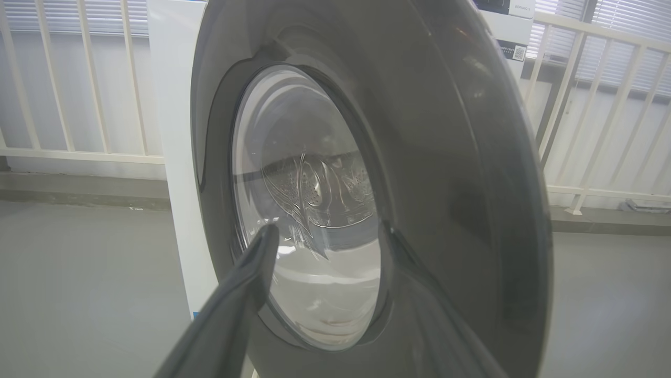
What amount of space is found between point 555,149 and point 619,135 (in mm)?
364

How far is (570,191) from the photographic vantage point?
4.994 feet

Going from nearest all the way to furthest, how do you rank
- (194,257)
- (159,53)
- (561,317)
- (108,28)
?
(159,53), (194,257), (561,317), (108,28)

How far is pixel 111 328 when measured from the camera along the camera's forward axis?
0.646 metres

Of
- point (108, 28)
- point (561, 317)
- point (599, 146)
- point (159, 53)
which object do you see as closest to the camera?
point (159, 53)

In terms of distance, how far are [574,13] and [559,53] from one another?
236 mm

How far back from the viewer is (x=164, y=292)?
0.785 meters

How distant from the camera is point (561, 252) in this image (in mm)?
1235

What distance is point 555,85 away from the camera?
1.325 m

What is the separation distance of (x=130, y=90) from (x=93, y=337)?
3.639 ft

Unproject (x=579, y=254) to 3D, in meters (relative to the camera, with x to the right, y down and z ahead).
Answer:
(1.203, 0.251, 1.224)

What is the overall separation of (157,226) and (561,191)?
2239mm

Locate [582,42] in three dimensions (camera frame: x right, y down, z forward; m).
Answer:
(1.250, -0.819, 1.218)

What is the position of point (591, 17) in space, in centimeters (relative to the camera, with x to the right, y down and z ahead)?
(134.1, -97.8, 124.2)

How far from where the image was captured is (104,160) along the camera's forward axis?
130.0 centimetres

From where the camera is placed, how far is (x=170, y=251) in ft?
3.222

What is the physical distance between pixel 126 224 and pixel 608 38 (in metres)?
2.492

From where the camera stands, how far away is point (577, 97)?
133.8 centimetres

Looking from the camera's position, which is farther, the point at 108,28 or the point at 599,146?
the point at 599,146

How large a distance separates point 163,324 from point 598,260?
1811 millimetres

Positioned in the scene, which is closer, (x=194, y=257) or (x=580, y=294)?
(x=194, y=257)

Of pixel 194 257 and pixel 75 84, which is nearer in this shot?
pixel 194 257

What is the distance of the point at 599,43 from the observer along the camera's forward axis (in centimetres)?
121.5
